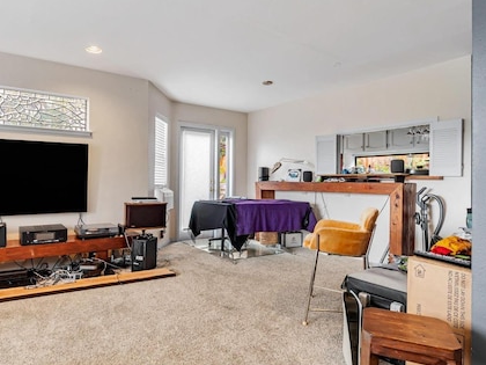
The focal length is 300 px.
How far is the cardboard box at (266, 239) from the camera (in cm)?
488.3
